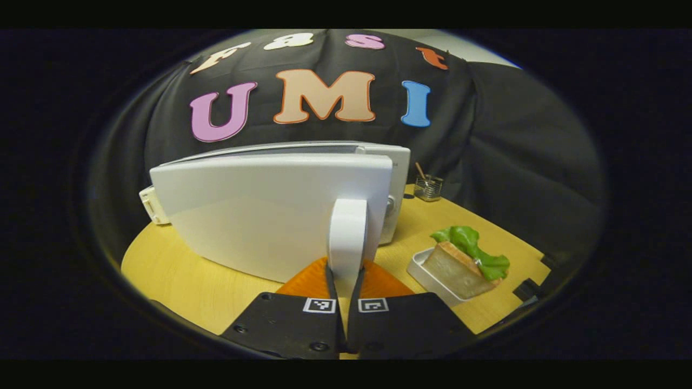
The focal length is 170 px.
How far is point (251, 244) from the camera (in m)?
0.16
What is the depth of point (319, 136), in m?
0.56
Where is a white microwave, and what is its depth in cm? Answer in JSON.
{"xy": [397, 162], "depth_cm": 25.1}
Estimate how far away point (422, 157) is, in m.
0.68
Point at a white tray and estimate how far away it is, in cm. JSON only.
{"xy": [427, 276], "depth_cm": 20.0}
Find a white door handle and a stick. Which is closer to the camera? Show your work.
White door handle: at (347, 229), depth ≈ 10.6 cm
Stick: at (419, 170), depth ≈ 62.1 cm
Compare the depths: 10.6 < 62.1
Answer: white door handle
